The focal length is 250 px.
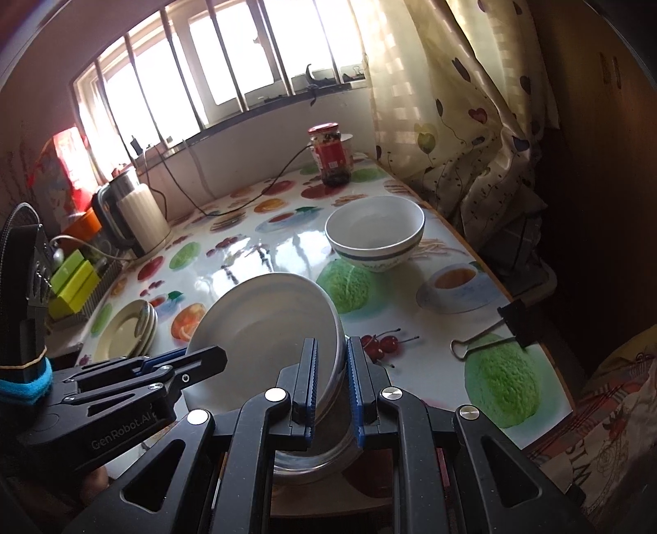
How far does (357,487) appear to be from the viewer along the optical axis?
0.443ft

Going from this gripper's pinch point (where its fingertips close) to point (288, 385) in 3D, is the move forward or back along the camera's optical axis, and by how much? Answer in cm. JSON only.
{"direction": "back", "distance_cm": 4.4}

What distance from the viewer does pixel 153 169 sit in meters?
0.612

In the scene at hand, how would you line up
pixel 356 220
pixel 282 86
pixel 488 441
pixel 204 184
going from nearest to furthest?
pixel 488 441 → pixel 356 220 → pixel 282 86 → pixel 204 184

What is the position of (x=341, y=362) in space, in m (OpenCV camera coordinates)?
(0.006, 0.038, 0.110)

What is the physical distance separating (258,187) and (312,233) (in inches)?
15.14

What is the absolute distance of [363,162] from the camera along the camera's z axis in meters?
0.619

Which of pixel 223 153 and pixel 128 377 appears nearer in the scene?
pixel 128 377

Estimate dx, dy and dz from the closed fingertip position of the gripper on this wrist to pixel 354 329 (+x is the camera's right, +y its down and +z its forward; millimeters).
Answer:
(25, 13, 116)

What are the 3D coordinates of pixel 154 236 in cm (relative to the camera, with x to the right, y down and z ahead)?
(-45.0, -11.0, 53.7)

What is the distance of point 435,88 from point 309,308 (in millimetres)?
602

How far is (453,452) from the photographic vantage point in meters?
0.056

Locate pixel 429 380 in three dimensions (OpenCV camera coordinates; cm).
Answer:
(8.3, 8.3, 18.4)

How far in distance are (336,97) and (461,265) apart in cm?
60.2

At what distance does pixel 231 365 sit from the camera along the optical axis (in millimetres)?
158

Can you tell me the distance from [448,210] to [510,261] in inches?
9.36

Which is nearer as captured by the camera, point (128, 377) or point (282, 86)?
point (128, 377)

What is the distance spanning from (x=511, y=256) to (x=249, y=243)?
2.112 feet

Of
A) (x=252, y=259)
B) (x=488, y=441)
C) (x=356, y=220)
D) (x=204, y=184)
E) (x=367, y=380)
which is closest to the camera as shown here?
(x=488, y=441)

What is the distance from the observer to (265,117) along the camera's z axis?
0.592 m

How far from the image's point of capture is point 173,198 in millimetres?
686

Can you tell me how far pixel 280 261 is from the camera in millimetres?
364

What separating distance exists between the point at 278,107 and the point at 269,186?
0.237 metres

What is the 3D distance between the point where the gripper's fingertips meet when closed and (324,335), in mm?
11

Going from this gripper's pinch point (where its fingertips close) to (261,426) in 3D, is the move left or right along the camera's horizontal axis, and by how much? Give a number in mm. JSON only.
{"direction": "left", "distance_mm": 20}

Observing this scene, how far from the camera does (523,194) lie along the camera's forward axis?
22.69 inches

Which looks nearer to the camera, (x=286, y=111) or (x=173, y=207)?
(x=286, y=111)
